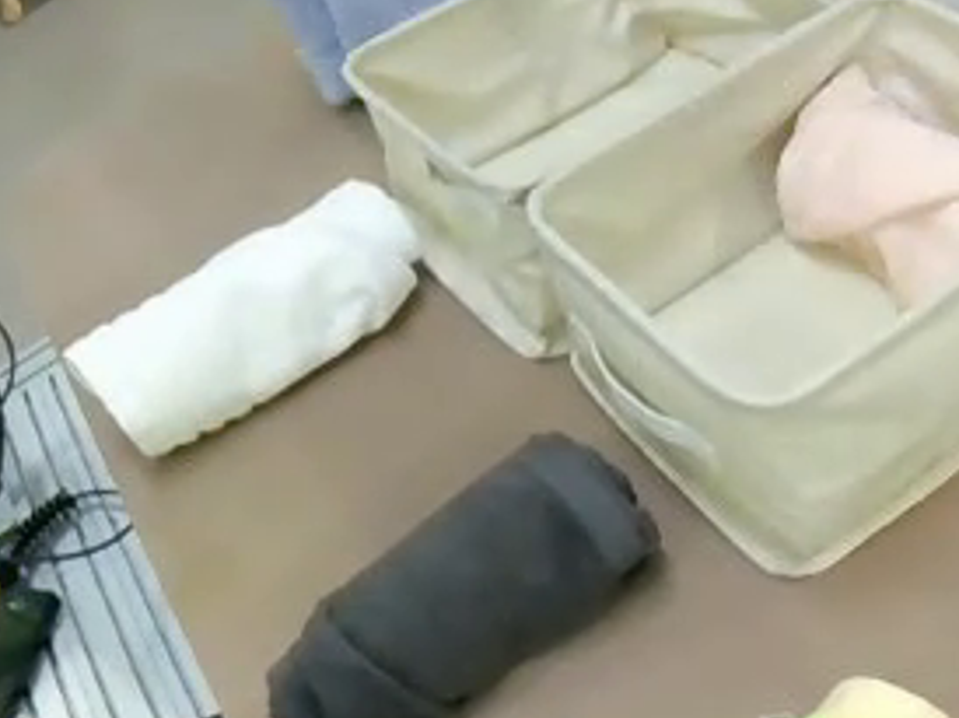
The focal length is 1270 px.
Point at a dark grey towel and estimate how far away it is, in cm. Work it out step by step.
Pixel: (526, 558)
Edges: (404, 541), (505, 670)
Apparent size = sqrt((505 - 404)^2 + (670 - 541)^2) = 164 px
Real size ≈ 8.3 cm
Depth = focal length * real size / apparent size = 1270 * 8.3 / 164 = 64.3 cm
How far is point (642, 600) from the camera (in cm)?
65.2
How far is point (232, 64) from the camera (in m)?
1.167
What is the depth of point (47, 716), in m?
0.914
